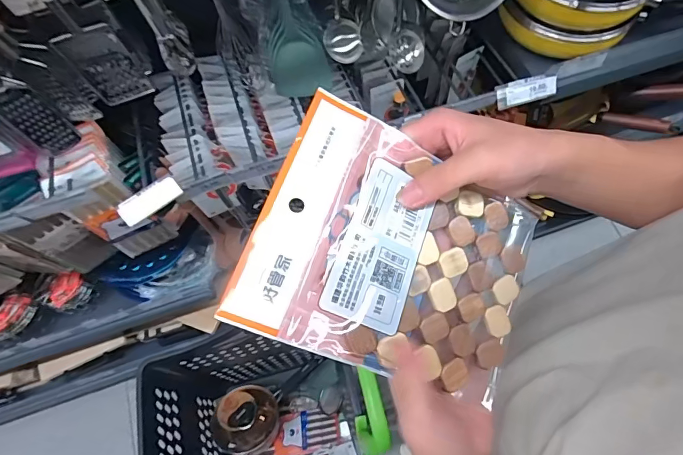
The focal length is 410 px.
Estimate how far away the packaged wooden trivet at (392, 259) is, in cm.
27.3
